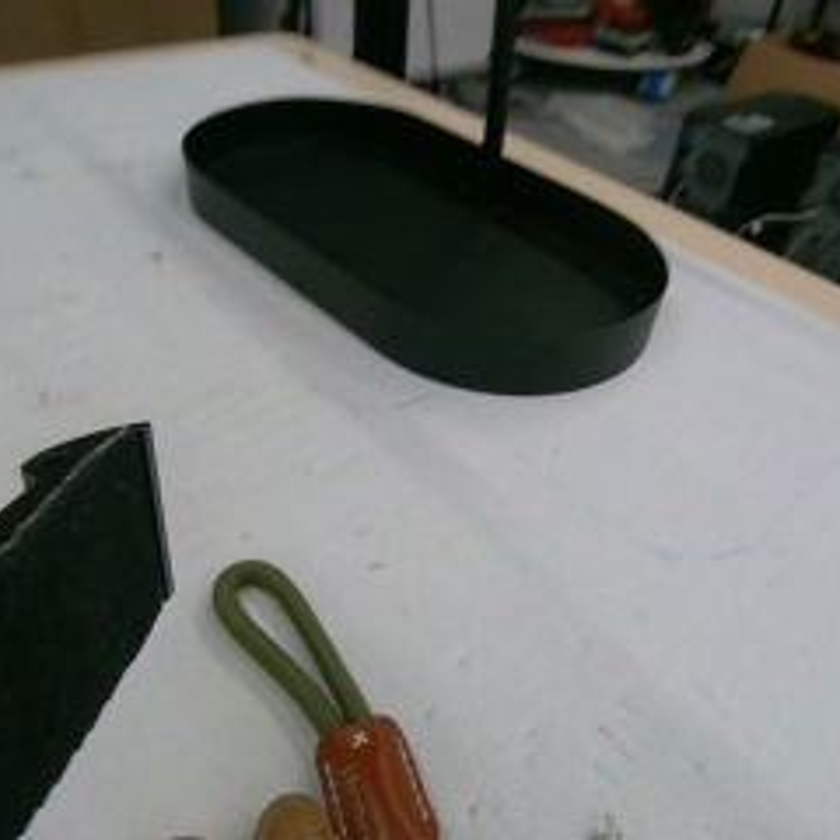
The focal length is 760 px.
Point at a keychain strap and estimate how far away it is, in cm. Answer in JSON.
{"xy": [334, 708], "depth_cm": 20.3}
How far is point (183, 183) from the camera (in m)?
0.444
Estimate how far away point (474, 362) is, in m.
0.311
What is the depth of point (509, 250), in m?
0.411
